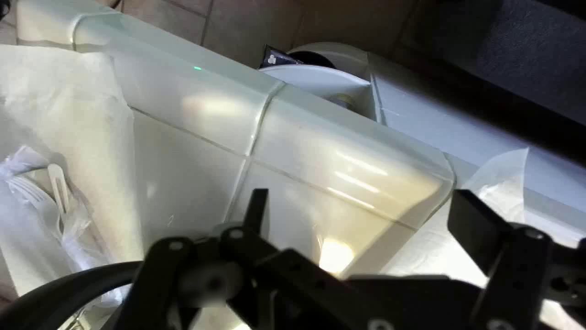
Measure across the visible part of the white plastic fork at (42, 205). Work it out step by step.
Real span ≈ 5.7 cm
Edge pixels: (18, 176), (58, 225)
Apparent span = √((58 - 18)² + (225 - 176)²) = 63 px
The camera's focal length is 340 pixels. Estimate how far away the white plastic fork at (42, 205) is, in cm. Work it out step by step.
Distance = focal length × real span / apparent span = 340 × 5.7 / 63 = 30.8 cm
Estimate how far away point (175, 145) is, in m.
0.283
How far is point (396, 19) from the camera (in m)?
1.062
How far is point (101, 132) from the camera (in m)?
0.286
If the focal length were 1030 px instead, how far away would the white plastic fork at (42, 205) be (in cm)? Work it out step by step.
Distance = focal length × real span / apparent span = 1030 × 5.7 / 63 = 93.2 cm
